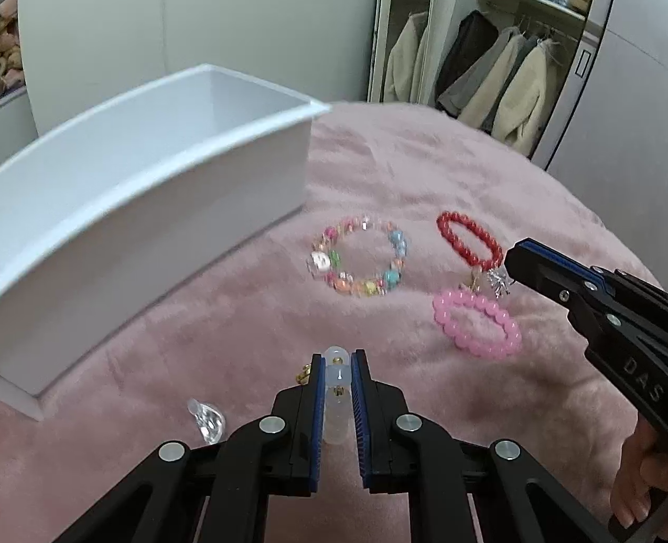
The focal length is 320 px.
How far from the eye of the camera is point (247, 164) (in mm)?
190

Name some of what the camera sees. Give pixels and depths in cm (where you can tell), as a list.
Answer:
- multicolour bead bracelet [358,256]
- blanket [381,172]: 32.6 cm
- white translucent bead bracelet [337,403]
- pink bead bracelet [478,322]
- red bead bracelet [468,238]
- white open box [129,235]: 15.0 cm

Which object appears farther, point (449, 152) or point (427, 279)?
point (449, 152)

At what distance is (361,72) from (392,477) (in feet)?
4.809

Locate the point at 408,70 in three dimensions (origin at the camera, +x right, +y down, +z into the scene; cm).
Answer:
(44.0, -119.6, 161.4)

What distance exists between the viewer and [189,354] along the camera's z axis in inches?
7.14

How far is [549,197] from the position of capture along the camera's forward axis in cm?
36.2

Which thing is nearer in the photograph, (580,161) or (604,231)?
(604,231)

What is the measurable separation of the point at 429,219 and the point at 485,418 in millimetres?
187

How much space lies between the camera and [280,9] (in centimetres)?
79.1

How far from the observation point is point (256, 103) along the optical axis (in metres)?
0.249

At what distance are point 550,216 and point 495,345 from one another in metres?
0.226

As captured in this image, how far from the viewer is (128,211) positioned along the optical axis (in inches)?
5.47

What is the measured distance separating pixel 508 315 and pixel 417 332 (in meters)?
0.093

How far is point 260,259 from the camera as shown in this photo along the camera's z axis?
0.231 m

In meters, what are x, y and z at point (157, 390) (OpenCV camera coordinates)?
(-0.106, 0.071, 0.164)

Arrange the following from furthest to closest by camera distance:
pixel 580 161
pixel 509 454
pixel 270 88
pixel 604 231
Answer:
1. pixel 580 161
2. pixel 604 231
3. pixel 270 88
4. pixel 509 454

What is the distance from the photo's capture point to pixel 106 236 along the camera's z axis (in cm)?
13.6
